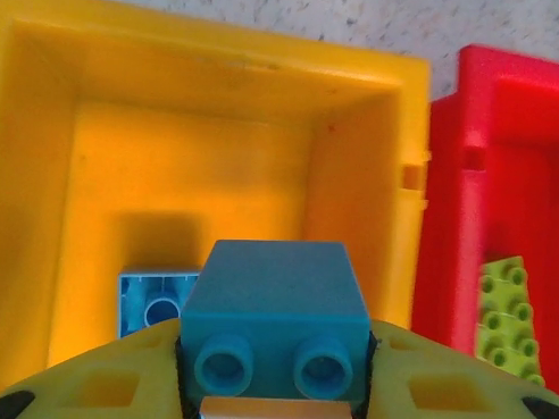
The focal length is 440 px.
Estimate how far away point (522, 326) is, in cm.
19.6
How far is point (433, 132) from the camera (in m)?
0.149
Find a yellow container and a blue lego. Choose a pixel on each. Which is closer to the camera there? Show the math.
Yellow container: pixel (190, 49), depth ≈ 11.1 cm
Blue lego: pixel (275, 304), depth ≈ 7.7 cm
Compare the depths: 7.7 < 11.1
Closer: blue lego
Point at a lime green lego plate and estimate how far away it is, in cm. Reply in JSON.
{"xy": [508, 316], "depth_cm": 19.4}
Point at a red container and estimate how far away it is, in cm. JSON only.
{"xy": [542, 94], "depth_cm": 14.1}
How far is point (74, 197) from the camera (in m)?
0.172
